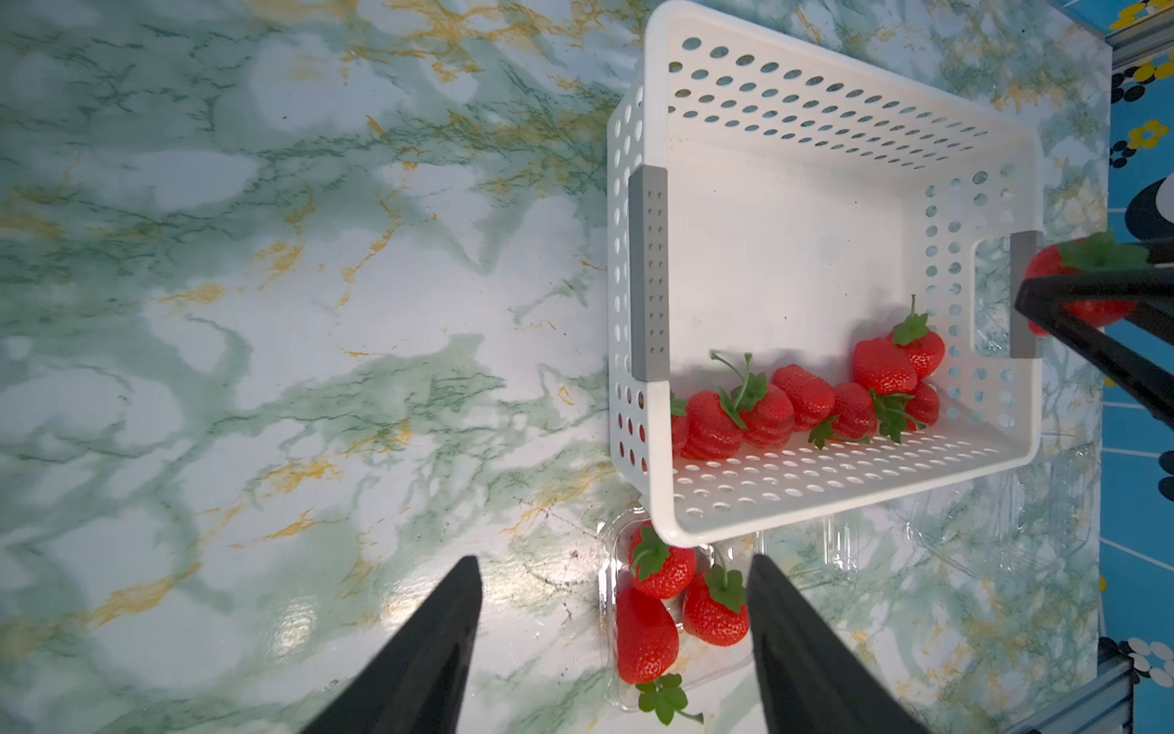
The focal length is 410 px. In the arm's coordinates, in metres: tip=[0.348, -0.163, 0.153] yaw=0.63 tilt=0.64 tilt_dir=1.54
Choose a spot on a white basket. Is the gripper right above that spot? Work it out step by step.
White basket: at (804, 197)
Going straight down, the gripper lands at: (499, 452)
Offset right in the image: about 0.217 m
Offset up in the image: about 0.157 m
Image right, in the arm's axes = (cos(yaw), sin(yaw)) = (cos(0.63), sin(0.63)) = (0.808, 0.589)
Image up, in the arm's axes = (-sin(yaw), cos(yaw)) = (-0.589, 0.808)
Move = offset right * image right + offset up * image up = 0.217 * (0.808, 0.589) + 0.157 * (-0.589, 0.808) = (0.083, 0.255) m
Target = tip + move = (0.348, -0.163) + (0.083, 0.255) = (0.431, 0.092) m
Length of the move = sqrt(0.083^2 + 0.255^2) = 0.268 m
Lined up (within 0.02 m)? 0.268 >= 0.02, so no
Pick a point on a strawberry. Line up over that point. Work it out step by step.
Strawberry: at (662, 564)
Going straight down, the gripper lands at: (499, 452)
Offset right in the image: about 0.084 m
Offset up in the image: about -0.058 m
Image right, in the arm's axes = (cos(yaw), sin(yaw)) = (cos(0.63), sin(0.63)) = (0.808, 0.589)
Image up, in the arm's axes = (-sin(yaw), cos(yaw)) = (-0.589, 0.808)
Move = offset right * image right + offset up * image up = 0.084 * (0.808, 0.589) + (-0.058) * (-0.589, 0.808) = (0.102, 0.003) m
Target = tip + move = (0.348, -0.163) + (0.102, 0.003) = (0.450, -0.160) m
Length of the move = sqrt(0.102^2 + 0.003^2) = 0.102 m
Lined up to begin with (within 0.02 m)? 0.102 >= 0.02, so no
